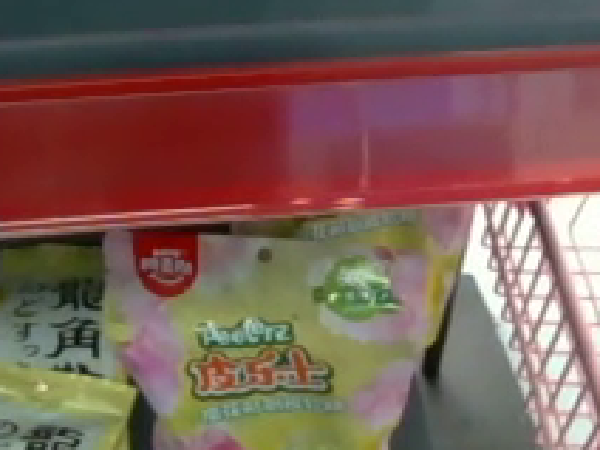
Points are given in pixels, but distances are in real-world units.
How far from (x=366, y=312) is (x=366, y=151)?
9.93 inches

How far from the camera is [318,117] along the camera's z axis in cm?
24.0

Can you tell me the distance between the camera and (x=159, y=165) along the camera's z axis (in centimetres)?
24.0

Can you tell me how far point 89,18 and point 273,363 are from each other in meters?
0.288

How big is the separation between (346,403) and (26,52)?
1.074 ft

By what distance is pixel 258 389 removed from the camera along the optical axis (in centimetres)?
50.0

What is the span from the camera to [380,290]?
19.29 inches

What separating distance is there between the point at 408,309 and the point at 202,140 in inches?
11.09

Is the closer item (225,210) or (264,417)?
(225,210)

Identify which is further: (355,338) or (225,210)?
(355,338)

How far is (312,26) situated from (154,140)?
0.161ft

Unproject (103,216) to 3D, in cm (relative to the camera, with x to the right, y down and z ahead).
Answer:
(-5.2, -0.2, 24.3)

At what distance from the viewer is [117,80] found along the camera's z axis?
9.12 inches

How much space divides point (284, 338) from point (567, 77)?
0.275 m

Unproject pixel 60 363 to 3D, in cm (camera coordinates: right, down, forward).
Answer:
(-16.1, 9.3, 61.2)

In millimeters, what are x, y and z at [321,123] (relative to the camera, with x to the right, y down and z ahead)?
(5, -26, 240)

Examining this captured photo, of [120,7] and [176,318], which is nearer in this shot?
[120,7]

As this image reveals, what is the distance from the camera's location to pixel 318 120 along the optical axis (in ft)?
0.786

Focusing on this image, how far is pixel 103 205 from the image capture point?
242 mm

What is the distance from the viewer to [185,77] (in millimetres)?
233

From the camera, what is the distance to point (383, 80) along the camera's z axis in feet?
0.778
